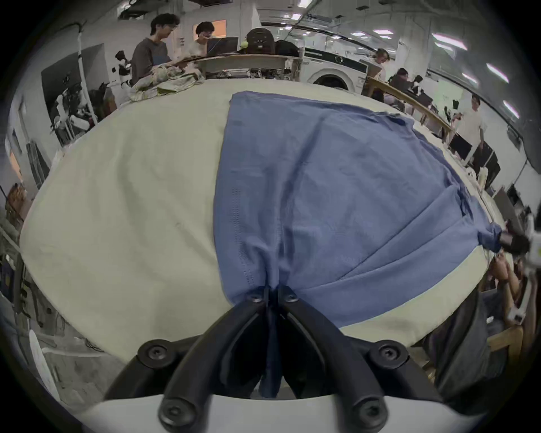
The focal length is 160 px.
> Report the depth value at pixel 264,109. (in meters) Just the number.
0.257
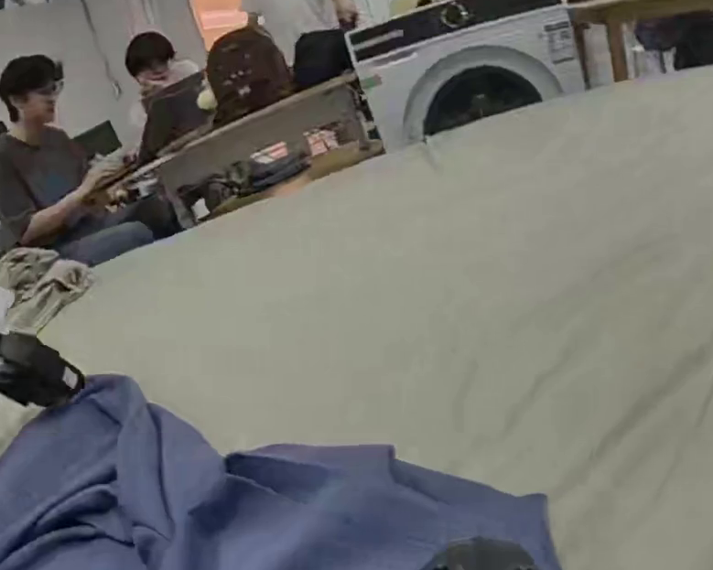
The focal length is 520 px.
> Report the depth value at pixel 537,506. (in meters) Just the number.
0.201
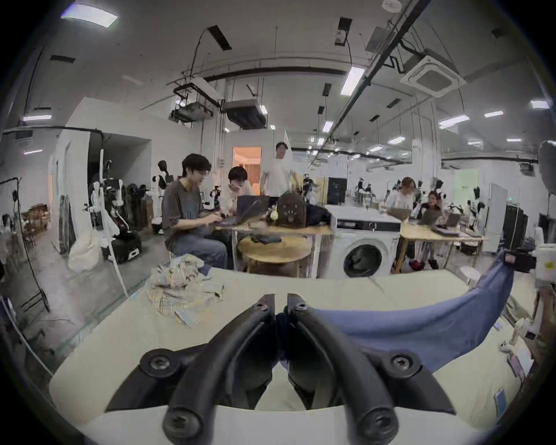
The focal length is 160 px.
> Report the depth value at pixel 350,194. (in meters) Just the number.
7.396
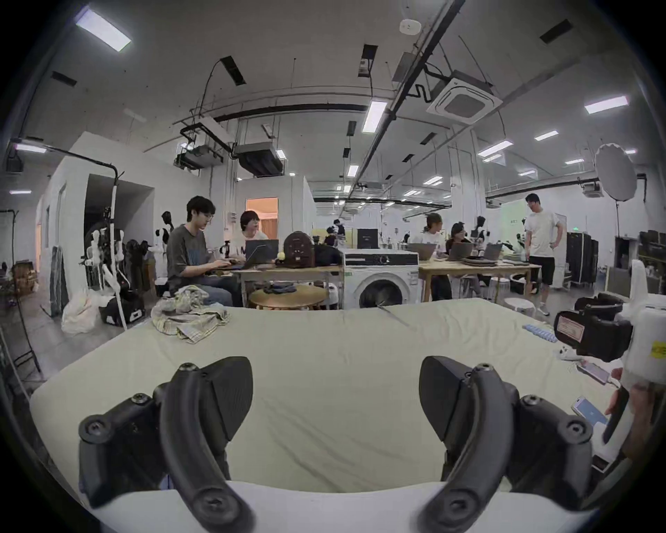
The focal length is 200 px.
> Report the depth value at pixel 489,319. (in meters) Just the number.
0.768
